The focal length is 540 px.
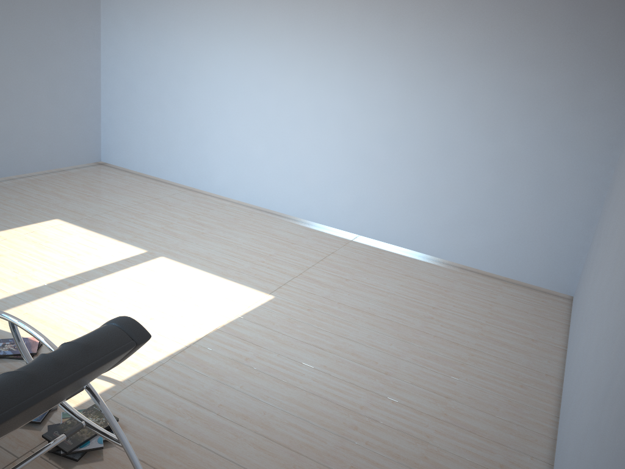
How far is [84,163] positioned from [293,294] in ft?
14.4

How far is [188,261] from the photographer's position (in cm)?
498

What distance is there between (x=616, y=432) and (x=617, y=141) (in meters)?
3.82

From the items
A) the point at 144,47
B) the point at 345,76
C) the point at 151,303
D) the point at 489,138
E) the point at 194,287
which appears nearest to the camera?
the point at 151,303

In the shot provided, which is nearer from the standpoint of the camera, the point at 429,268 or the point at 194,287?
the point at 194,287

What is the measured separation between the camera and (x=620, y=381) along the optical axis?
186 cm

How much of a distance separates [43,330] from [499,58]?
445 centimetres

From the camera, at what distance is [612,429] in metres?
1.76

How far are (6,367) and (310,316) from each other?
2101 mm

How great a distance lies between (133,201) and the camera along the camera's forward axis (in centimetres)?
638

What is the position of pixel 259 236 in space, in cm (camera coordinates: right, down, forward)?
(-57, 2, 583)

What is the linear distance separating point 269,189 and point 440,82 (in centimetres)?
236

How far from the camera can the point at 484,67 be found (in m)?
5.12

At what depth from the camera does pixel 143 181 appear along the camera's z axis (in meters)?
7.22

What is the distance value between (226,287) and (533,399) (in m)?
2.49

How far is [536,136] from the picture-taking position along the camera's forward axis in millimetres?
5062

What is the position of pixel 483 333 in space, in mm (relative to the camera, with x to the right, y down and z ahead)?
(1385, 800, 4394)

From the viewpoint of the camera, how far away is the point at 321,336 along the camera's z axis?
401cm

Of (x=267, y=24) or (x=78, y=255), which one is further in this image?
(x=267, y=24)

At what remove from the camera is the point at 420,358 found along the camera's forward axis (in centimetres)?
391

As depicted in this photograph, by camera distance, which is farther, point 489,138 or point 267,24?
point 267,24

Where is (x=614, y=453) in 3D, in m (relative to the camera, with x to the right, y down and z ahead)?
(0.91, 0.66, 1.64)

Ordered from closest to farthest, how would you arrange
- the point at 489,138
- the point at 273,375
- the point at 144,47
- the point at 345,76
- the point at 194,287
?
the point at 273,375 → the point at 194,287 → the point at 489,138 → the point at 345,76 → the point at 144,47
